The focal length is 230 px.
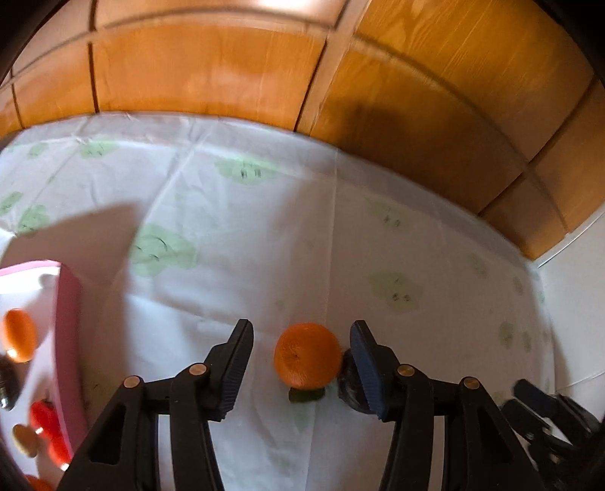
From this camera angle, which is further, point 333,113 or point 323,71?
point 333,113

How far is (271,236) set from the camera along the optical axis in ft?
0.621

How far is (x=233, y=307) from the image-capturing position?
0.500 feet

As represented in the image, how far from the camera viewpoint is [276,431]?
121 mm

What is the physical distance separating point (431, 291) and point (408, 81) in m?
0.257

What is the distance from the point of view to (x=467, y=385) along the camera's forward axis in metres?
0.060

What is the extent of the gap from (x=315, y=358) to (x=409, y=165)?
0.319 meters

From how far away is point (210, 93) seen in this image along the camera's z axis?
23.6 cm

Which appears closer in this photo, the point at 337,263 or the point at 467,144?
the point at 337,263

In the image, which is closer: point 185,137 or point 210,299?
point 210,299

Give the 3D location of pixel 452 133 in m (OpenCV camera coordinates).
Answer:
(0.218, -0.186, 0.242)

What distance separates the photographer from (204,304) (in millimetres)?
147

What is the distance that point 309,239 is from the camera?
200 millimetres

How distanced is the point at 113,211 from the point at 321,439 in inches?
9.76

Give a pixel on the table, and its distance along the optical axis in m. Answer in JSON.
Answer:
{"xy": [265, 227], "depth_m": 0.192}

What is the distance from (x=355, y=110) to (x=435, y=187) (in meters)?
0.189

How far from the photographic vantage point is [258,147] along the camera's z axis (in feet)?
0.791

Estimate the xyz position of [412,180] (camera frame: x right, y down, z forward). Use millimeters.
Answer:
(181, -134, 327)
